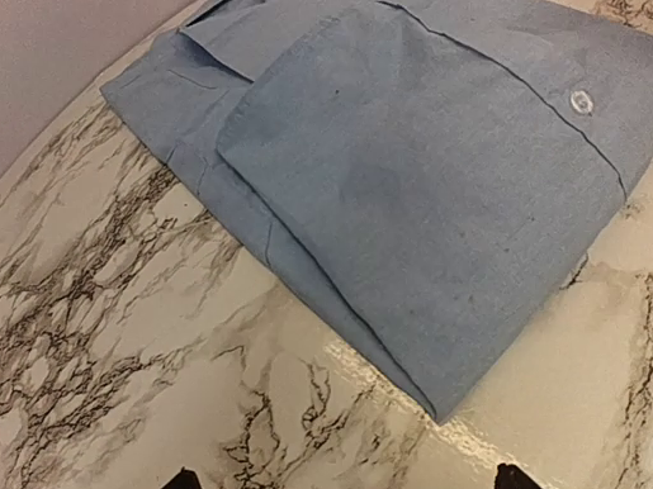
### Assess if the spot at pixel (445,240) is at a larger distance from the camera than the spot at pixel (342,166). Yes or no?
no

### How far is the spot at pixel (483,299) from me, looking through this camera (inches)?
5.8

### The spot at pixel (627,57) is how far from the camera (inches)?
7.3

